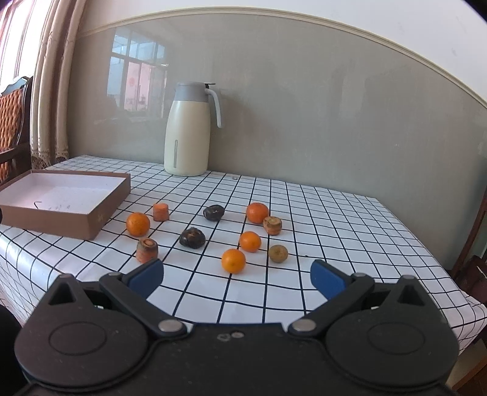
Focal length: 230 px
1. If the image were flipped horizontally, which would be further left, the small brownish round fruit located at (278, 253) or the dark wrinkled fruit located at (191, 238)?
The small brownish round fruit
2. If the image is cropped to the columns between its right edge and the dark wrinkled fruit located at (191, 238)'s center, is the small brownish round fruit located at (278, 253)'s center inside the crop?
Yes
